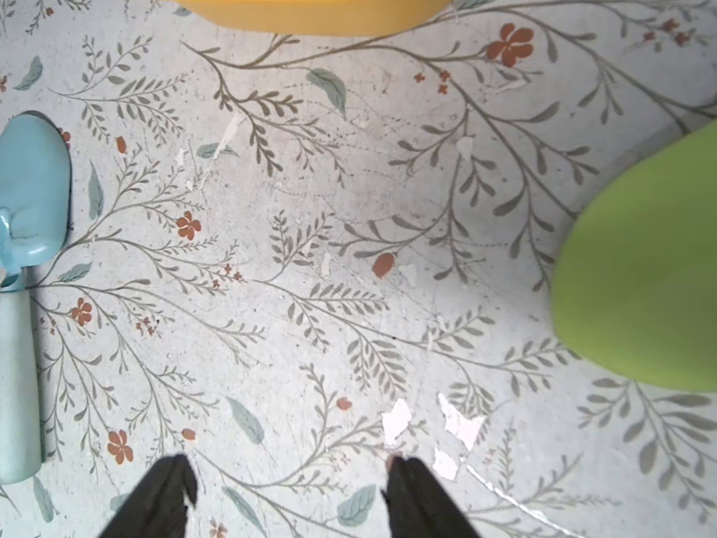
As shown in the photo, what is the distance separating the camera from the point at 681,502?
0.580ft

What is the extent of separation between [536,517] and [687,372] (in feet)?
0.24

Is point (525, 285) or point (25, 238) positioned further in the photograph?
point (25, 238)

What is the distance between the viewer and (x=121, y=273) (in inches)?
9.23

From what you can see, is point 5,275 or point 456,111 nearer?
point 456,111

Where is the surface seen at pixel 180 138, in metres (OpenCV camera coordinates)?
(-0.095, -0.065, 0.220)

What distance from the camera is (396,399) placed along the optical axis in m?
0.20

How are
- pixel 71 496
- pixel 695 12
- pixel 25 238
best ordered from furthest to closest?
pixel 71 496
pixel 25 238
pixel 695 12

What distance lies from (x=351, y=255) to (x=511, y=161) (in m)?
0.07

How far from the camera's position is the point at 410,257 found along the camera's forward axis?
194mm

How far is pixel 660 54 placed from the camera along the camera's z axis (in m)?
0.17

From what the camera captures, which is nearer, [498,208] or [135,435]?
[498,208]

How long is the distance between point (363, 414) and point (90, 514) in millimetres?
180

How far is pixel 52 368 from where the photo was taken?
0.826ft

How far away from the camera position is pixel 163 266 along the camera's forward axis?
227 mm

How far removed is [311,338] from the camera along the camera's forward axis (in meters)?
0.21

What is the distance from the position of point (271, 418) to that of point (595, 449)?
132 millimetres

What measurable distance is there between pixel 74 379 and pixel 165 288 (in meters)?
0.09

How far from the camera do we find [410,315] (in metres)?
0.20

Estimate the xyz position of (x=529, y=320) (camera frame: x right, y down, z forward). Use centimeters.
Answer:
(6.4, 1.7, 18.4)

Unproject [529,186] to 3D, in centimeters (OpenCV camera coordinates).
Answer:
(6.4, -3.1, 18.1)

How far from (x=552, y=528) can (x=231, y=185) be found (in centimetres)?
18.9

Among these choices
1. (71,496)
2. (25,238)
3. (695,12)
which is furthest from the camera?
(71,496)
